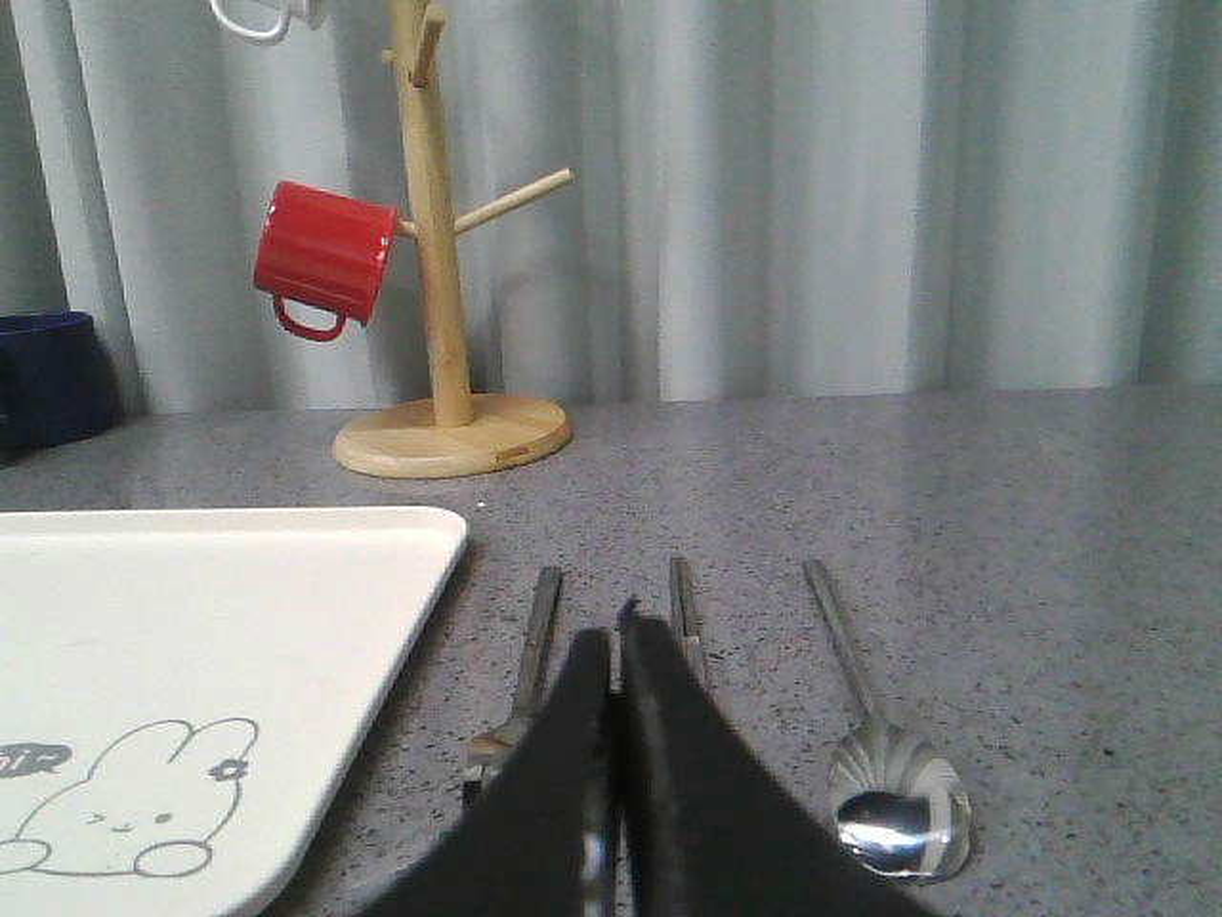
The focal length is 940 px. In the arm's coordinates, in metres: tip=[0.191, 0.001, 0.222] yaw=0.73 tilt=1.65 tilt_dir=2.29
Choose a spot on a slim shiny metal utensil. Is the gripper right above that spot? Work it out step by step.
Slim shiny metal utensil: at (902, 807)
Where the gripper would land: below the image
Error right in the image ≈ 0.068 m
Error up in the image ≈ 0.112 m
Image right, in the arm's axes = (cos(yaw), sin(yaw)) = (cos(0.73), sin(0.73)) = (0.745, 0.667)
Image up, in the arm's axes = (-sin(yaw), cos(yaw)) = (-0.667, 0.745)
Move = error right × image right + error up × image up = 0.068 × (0.745, 0.667) + 0.112 × (-0.667, 0.745) = (-0.024, 0.129) m
Goal = tip + move = (0.191, 0.001) + (-0.024, 0.129) = (0.167, 0.130) m
Length of the move = √((-0.024)² + 0.129²) = 0.131 m
Lined up (within 0.02 m)? 0.131 ≥ 0.02, so no
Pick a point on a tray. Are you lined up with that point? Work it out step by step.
Tray: at (201, 660)
Where the gripper would land: below the image
Error right in the image ≈ -0.163 m
Error up in the image ≈ 0.214 m
Image right, in the arm's axes = (cos(yaw), sin(yaw)) = (cos(0.73), sin(0.73)) = (0.745, 0.667)
Image up, in the arm's axes = (-sin(yaw), cos(yaw)) = (-0.667, 0.745)
Move = error right × image right + error up × image up = -0.163 × (0.745, 0.667) + 0.214 × (-0.667, 0.745) = (-0.264, 0.051) m
Goal = tip + move = (0.191, 0.001) + (-0.264, 0.051) = (-0.073, 0.052) m
Length of the move = √((-0.264)² + 0.051²) = 0.269 m
Lined up (within 0.02 m)? 0.269 ≥ 0.02, so no
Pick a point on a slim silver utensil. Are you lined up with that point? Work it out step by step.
Slim silver utensil: at (684, 593)
Where the gripper would land: below the image
Error right in the image ≈ 0.021 m
Error up in the image ≈ 0.255 m
Image right, in the arm's axes = (cos(yaw), sin(yaw)) = (cos(0.73), sin(0.73)) = (0.745, 0.667)
Image up, in the arm's axes = (-sin(yaw), cos(yaw)) = (-0.667, 0.745)
Move = error right × image right + error up × image up = 0.021 × (0.745, 0.667) + 0.255 × (-0.667, 0.745) = (-0.154, 0.204) m
Goal = tip + move = (0.191, 0.001) + (-0.154, 0.204) = (0.037, 0.205) m
Length of the move = √((-0.154)² + 0.204²) = 0.256 m
Lined up (within 0.02 m)? 0.256 ≥ 0.02, so no
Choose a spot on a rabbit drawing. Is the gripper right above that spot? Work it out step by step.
Rabbit drawing: at (146, 812)
Where the gripper would land: below the image
Error right in the image ≈ -0.144 m
Error up in the image ≈ 0.129 m
Image right, in the arm's axes = (cos(yaw), sin(yaw)) = (cos(0.73), sin(0.73)) = (0.745, 0.667)
Image up, in the arm's axes = (-sin(yaw), cos(yaw)) = (-0.667, 0.745)
Move = error right × image right + error up × image up = -0.144 × (0.745, 0.667) + 0.129 × (-0.667, 0.745) = (-0.193, 0.000) m
Goal = tip + move = (0.191, 0.001) + (-0.193, 0.000) = (-0.002, 0.001) m
Length of the move = √((-0.193)² + 0.000²) = 0.193 m
Lined up (within 0.02 m)? 0.193 ≥ 0.02, so no
